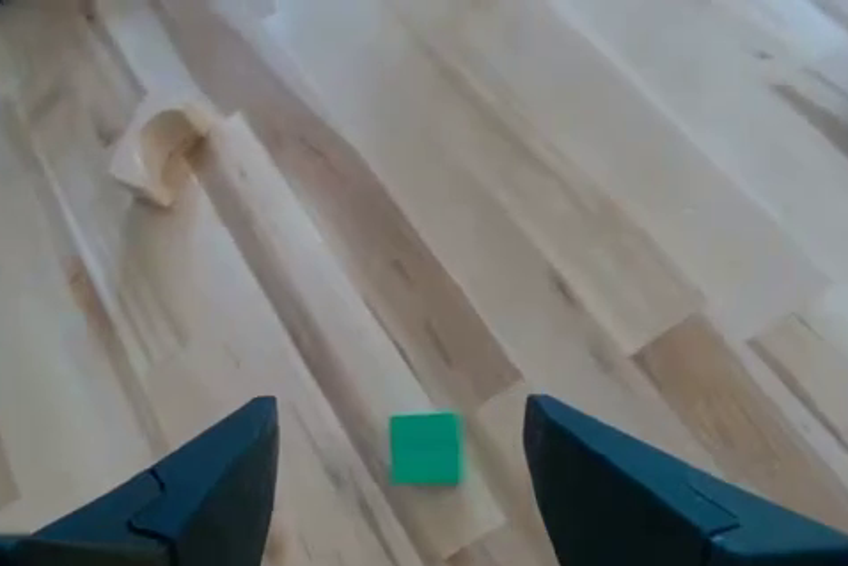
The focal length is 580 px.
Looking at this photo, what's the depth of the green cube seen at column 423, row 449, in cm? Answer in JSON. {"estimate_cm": 25.1}
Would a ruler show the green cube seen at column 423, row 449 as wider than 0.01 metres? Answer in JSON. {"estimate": true}
